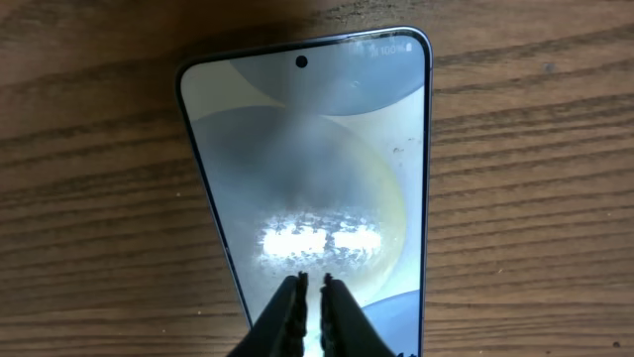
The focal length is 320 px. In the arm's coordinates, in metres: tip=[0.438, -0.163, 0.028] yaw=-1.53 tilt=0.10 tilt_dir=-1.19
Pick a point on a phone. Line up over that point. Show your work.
Phone: at (307, 112)
Where the gripper would land: (308, 240)
Offset right in the image ≈ 0.000 m
Offset up in the image ≈ 0.049 m
Image right, in the arm's axes = (cos(yaw), sin(yaw)) = (cos(-1.53), sin(-1.53)) = (0.041, -0.999)
Image up, in the arm's axes = (-sin(yaw), cos(yaw)) = (0.999, 0.041)
Move = offset right * image right + offset up * image up = 0.000 * (0.041, -0.999) + 0.049 * (0.999, 0.041) = (0.049, 0.002) m
Goal = tip + move = (0.438, -0.163) + (0.049, 0.002) = (0.487, -0.161) m
Length of the move = sqrt(0.049^2 + 0.002^2) = 0.049 m
Lined up before moving (within 0.02 m)? 0.049 >= 0.02, so no
